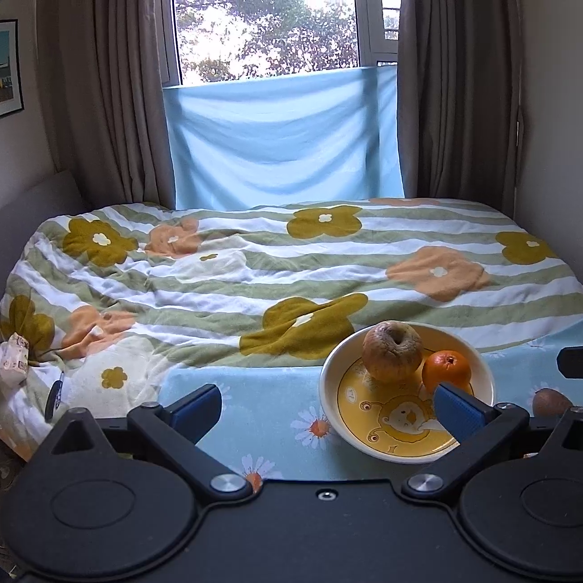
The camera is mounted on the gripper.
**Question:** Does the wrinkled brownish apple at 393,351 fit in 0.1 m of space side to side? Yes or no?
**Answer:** yes

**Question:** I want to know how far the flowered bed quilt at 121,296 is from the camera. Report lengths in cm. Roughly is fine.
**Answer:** 91 cm

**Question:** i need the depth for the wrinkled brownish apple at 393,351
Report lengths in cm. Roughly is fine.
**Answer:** 35 cm

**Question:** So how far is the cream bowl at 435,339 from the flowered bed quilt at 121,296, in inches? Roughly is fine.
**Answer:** 37 in

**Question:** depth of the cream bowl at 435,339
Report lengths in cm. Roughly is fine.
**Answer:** 41 cm

